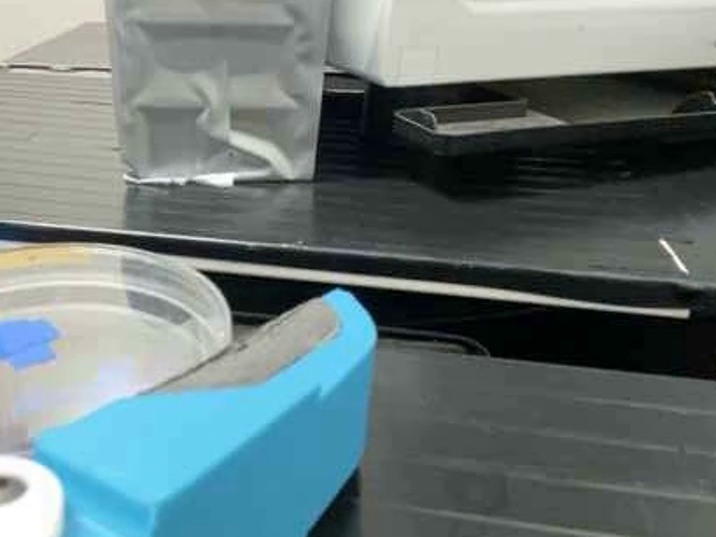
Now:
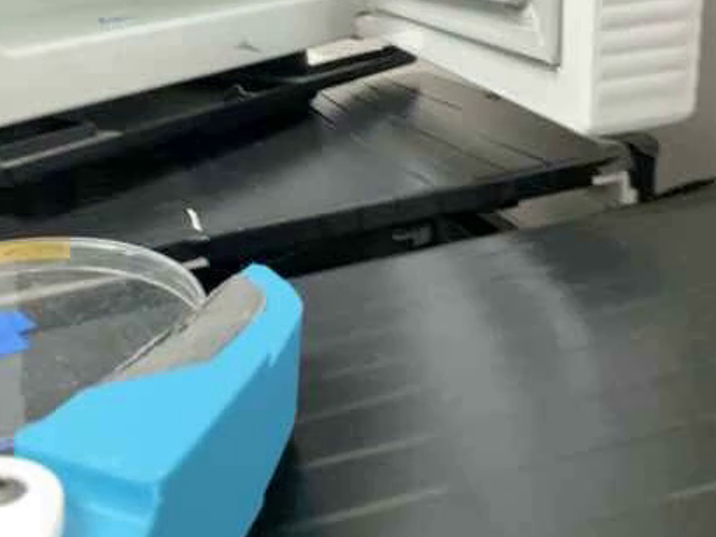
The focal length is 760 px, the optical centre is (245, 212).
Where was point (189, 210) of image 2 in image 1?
[663, 242]
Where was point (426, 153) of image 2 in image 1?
out of view
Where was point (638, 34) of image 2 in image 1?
out of view
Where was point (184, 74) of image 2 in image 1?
[642, 64]
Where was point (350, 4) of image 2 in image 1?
out of view
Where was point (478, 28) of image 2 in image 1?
out of view
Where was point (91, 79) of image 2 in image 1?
[542, 51]
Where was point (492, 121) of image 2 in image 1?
out of view
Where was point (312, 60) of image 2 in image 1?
out of view
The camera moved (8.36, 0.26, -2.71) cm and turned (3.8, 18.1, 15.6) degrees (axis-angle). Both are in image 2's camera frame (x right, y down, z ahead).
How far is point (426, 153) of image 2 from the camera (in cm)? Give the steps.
In image 1: out of view, so can't triangulate
Estimated depth ~ 38.9 cm
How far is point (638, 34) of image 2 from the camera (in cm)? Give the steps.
In image 1: out of view, so can't triangulate
Estimated depth ~ 25.7 cm
